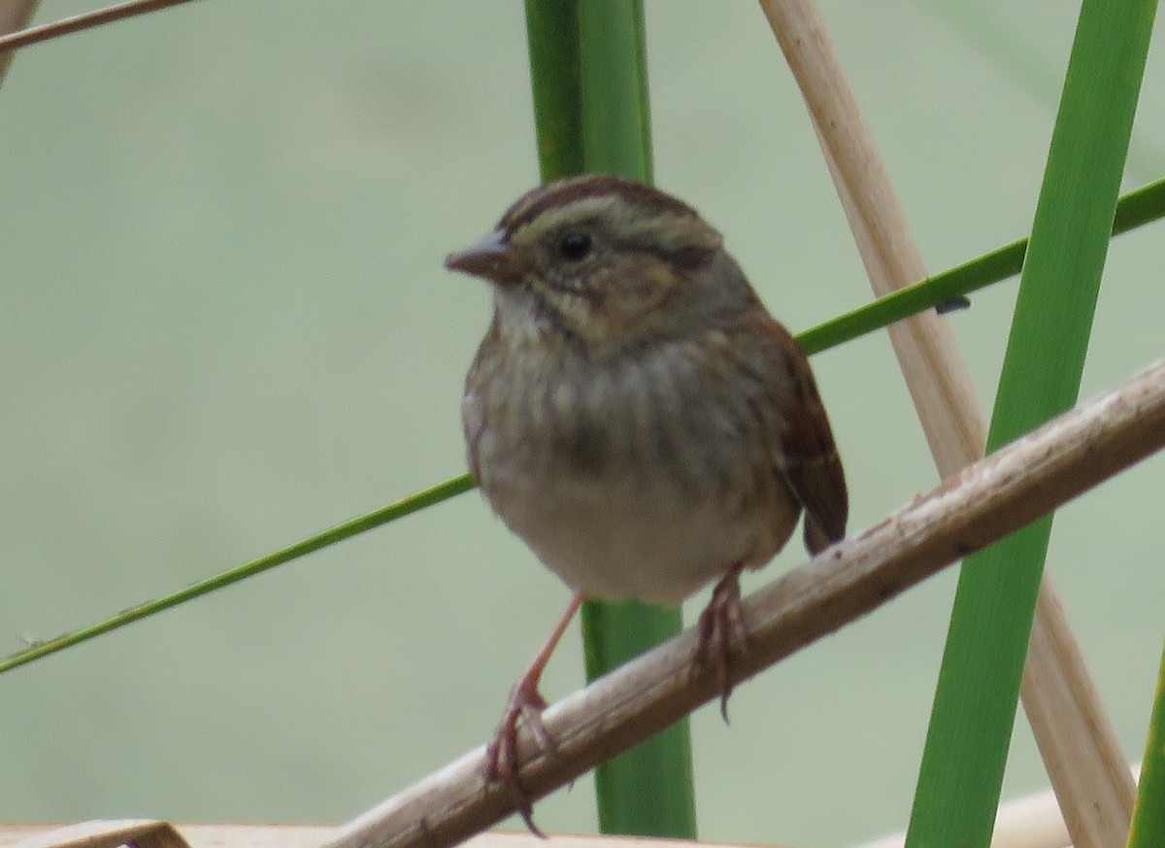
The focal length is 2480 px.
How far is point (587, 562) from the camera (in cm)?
39.2
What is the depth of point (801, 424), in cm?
40.3
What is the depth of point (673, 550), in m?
0.390
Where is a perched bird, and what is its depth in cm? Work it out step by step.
Location: (636, 414)
Opposite edges: (594, 176), (724, 702)
Size in pixels = √((724 − 594)² + (702 − 176)²) = 542 px
Actual size ≈ 8.5 cm
Depth = focal length × actual size / size in pixels = 2480 × 8.5 / 542 = 38.9 cm
